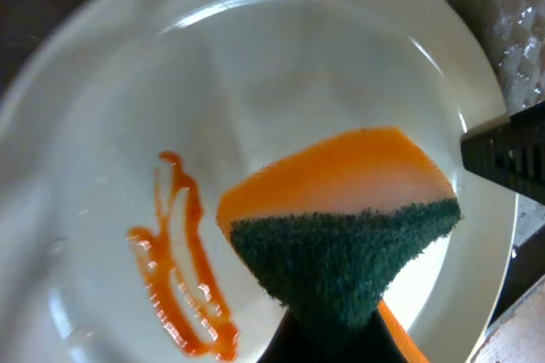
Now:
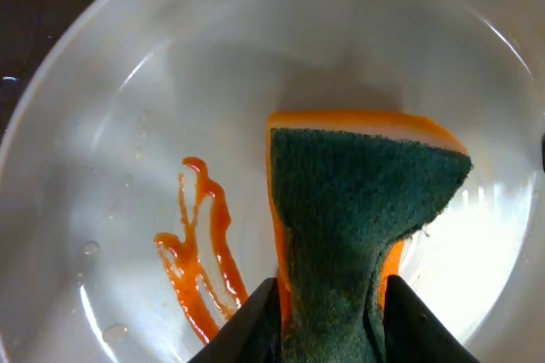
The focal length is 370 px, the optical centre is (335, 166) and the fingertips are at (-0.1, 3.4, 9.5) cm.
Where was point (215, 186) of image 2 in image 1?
[189, 180]
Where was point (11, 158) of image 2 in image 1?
out of view
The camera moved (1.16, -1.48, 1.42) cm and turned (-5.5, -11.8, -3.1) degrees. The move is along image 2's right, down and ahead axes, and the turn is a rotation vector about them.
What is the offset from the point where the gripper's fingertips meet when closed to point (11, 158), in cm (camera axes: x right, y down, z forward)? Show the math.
Same point in image 1: out of view, so can't triangulate
Depth by eye ≈ 8.7 cm
Right of the camera = (x - centre x) × depth / focal length = (11 - 335) × 8.7 / 370 = -7.6 cm
Down from the camera = (y - centre y) × depth / focal length = (158 - 166) × 8.7 / 370 = -0.2 cm
Offset = (right, down, depth) - fingertips = (-7.6, -0.2, 8.7) - (-0.1, 3.4, 9.5) = (-7.5, -3.6, -0.8) cm
Between the fingers? no
